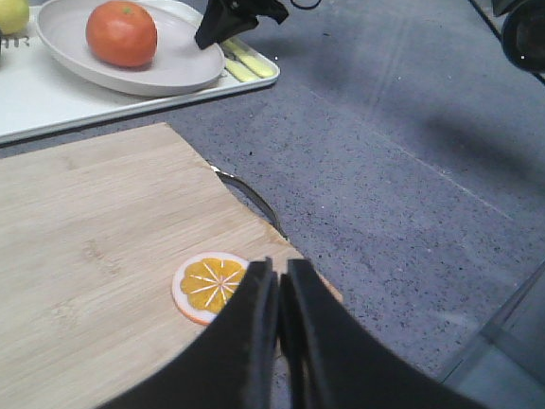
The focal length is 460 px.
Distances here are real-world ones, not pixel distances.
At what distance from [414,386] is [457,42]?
883 millimetres

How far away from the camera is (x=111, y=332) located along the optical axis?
269mm

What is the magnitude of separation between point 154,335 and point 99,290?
0.154ft

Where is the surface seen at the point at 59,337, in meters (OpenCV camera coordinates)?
(-0.117, 0.072, 0.261)

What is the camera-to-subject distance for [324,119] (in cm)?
52.4

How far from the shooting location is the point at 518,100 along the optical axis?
2.175 feet

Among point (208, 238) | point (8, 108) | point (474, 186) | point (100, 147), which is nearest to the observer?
point (208, 238)

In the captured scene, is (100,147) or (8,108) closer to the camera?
(100,147)

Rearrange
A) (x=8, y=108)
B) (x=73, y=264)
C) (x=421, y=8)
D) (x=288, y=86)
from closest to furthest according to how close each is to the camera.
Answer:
1. (x=73, y=264)
2. (x=8, y=108)
3. (x=288, y=86)
4. (x=421, y=8)

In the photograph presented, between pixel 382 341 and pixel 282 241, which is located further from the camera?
pixel 282 241

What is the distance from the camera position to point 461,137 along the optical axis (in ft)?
1.79

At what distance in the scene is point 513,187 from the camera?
480 mm

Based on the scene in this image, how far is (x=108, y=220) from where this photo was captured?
332 mm

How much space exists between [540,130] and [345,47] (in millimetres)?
300

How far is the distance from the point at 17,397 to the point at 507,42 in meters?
0.42

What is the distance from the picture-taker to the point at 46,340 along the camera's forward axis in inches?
10.21

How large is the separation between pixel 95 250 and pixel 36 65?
0.29 metres

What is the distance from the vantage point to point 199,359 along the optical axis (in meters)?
0.07

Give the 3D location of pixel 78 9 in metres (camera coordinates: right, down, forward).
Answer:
(-0.230, -0.230, 0.545)

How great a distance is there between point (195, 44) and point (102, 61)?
130 mm

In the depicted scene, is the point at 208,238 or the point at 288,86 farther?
the point at 288,86

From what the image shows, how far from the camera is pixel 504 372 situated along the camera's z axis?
131.7cm

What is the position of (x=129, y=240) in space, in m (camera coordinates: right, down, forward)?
(-0.098, 0.024, 0.321)
